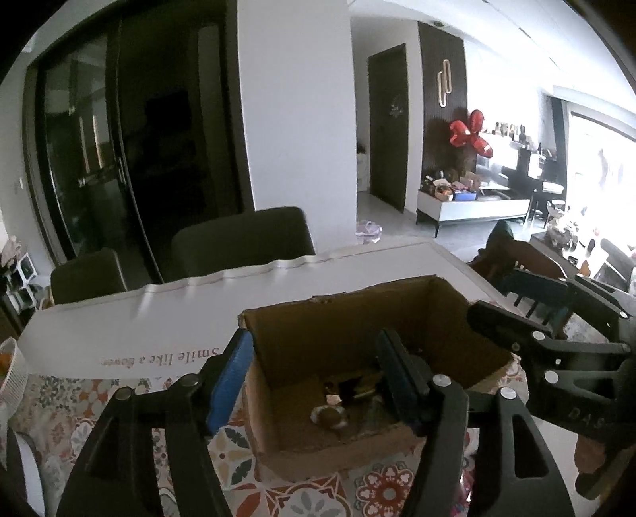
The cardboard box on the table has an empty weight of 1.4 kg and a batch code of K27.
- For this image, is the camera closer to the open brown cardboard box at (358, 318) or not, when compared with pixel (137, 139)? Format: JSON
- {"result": true}
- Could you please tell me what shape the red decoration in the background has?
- It has several rounded lobes that spread out like petals or balloons.
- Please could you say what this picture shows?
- The picture shows black robotic grippers around an open cardboard box on a patterned table in a home-like interior.
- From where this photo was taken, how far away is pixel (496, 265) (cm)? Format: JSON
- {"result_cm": 59.8}
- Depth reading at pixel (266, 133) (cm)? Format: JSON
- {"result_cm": 106.2}
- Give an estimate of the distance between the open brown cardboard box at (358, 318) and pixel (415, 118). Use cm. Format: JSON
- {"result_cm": 259.9}
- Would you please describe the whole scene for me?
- Black gripper arms, one with a blue pad, reach over a table with a white cover and a patterned floral section, where an open cardboard box holds a few small items. Dark chairs stand around the table. Behind it are a dark glass sliding door, a white wall, and a bright room with a cluttered low white unit and a red decoration.
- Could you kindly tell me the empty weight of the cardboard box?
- 1.4 kg
